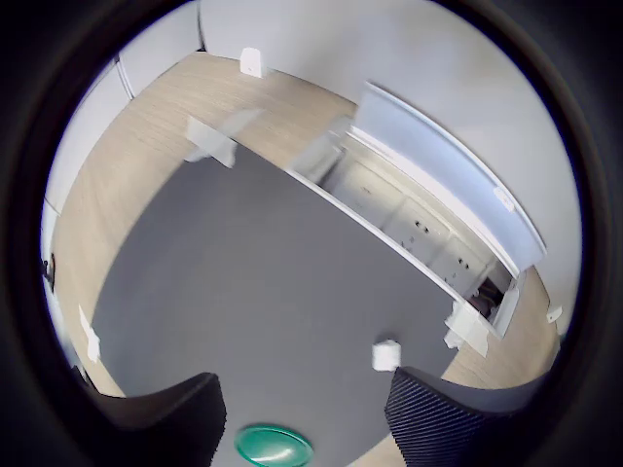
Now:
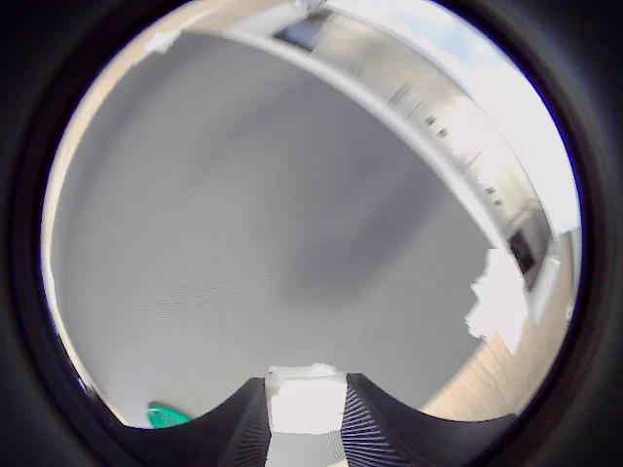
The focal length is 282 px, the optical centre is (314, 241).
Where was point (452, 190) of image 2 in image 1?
[430, 278]
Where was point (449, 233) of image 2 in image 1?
[429, 300]
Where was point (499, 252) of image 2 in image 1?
[460, 303]
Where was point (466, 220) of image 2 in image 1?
[439, 291]
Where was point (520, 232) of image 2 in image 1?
[488, 280]
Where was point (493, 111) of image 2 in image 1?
[463, 210]
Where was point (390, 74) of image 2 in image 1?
[393, 188]
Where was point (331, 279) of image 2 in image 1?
[375, 330]
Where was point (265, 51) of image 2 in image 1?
[325, 197]
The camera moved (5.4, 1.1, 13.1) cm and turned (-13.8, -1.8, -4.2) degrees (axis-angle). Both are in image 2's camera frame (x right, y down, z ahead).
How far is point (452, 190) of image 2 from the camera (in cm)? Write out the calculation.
Match in image 1: (430, 278)
Lens distortion: too large to triangulate
Estimated depth ≈ 12.1 cm
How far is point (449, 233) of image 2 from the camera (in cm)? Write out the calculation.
Match in image 1: (429, 300)
Lens distortion: too large to triangulate
Estimated depth ≈ 12.2 cm
